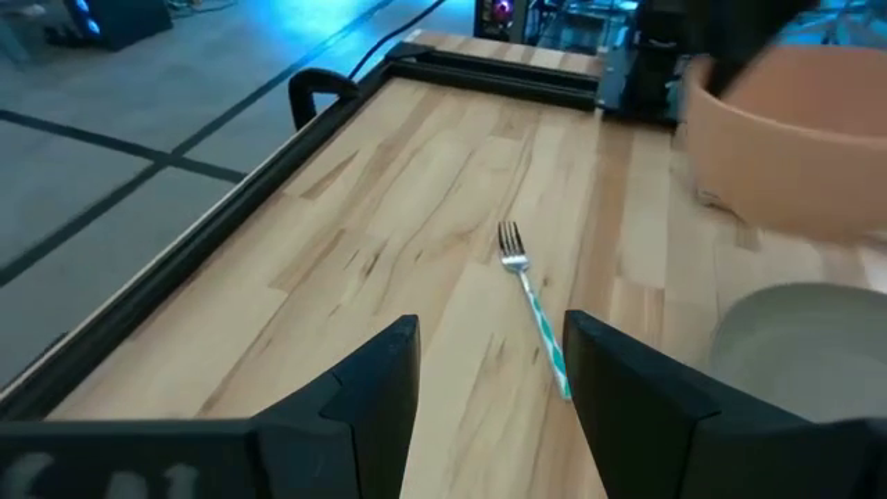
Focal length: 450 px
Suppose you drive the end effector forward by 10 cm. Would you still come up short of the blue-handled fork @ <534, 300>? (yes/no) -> yes
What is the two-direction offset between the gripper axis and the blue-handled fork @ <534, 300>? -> right by 2.4 in and down by 4.4 in
